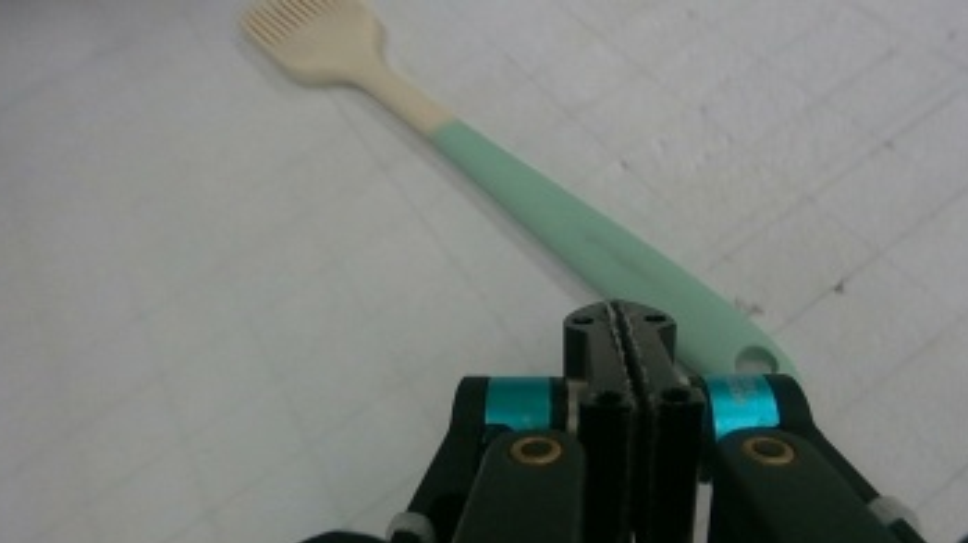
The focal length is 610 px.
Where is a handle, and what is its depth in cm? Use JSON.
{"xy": [611, 256], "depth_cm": 13.5}
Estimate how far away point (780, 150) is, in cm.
14.1
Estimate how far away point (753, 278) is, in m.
0.13
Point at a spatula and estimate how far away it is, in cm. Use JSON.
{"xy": [320, 34], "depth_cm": 19.3}
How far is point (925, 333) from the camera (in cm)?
11.6
